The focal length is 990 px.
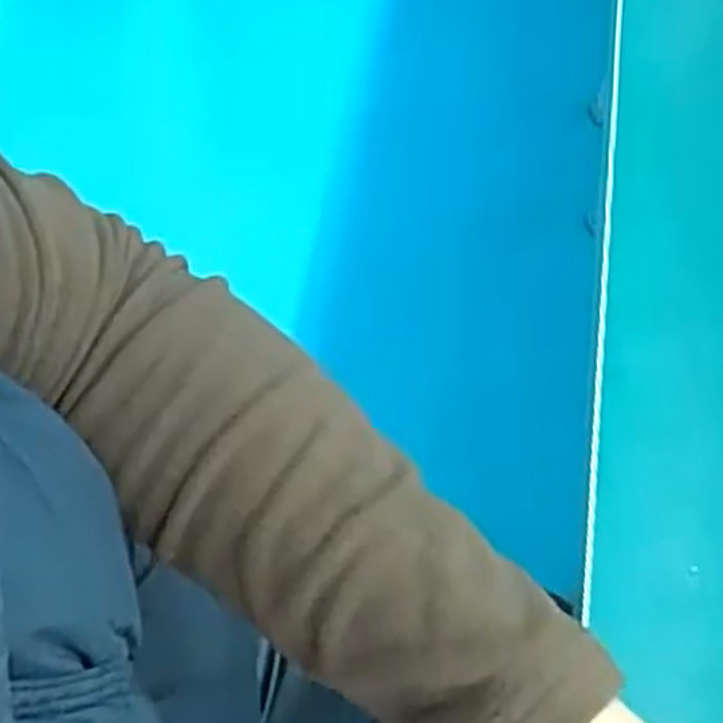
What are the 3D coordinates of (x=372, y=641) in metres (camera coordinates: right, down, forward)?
(0.003, 0.076, 0.269)

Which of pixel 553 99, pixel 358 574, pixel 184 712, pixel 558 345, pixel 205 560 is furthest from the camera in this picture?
pixel 558 345

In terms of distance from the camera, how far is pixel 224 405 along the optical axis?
29.2 cm

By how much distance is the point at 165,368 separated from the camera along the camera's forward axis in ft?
0.97

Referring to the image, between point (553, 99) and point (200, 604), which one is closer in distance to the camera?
point (200, 604)

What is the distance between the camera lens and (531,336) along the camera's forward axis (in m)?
0.83

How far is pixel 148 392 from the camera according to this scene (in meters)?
0.30

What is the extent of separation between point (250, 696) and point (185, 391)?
7.69 inches

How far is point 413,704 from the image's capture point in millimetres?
264

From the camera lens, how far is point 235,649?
1.431ft

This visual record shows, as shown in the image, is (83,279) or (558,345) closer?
(83,279)

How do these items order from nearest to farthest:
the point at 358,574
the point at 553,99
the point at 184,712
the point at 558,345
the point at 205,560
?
the point at 358,574 < the point at 205,560 < the point at 184,712 < the point at 553,99 < the point at 558,345

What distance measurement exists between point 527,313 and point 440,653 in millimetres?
597

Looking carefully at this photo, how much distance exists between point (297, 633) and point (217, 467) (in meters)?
0.05

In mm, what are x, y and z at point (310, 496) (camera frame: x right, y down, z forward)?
(-14, 38, 282)

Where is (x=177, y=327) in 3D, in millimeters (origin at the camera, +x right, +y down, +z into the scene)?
(-55, -10, 301)

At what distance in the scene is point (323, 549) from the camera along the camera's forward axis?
275mm

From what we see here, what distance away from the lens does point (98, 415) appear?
30.0cm

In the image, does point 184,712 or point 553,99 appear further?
point 553,99

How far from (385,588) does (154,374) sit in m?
0.09

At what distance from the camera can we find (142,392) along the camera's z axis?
29.7cm

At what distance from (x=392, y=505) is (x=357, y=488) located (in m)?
0.01

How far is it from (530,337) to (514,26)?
10.27 inches
